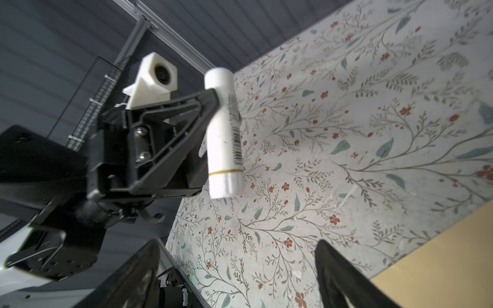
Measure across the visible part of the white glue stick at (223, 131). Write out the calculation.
Physical size ~ 8.9 cm
Edges: (220, 67), (227, 197)
Size in the image = sqrt((227 - 220)**2 + (197 - 67)**2) = 130 px
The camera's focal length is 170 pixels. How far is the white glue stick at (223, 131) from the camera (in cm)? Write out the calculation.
Distance from the camera = focal length * physical size / size in the image = 170 * 8.9 / 130 = 11.6 cm
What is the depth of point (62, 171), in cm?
15.6
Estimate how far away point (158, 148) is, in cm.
13.5
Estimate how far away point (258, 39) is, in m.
0.632
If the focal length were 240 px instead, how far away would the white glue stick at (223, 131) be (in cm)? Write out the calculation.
Distance from the camera = focal length * physical size / size in the image = 240 * 8.9 / 130 = 16.4 cm
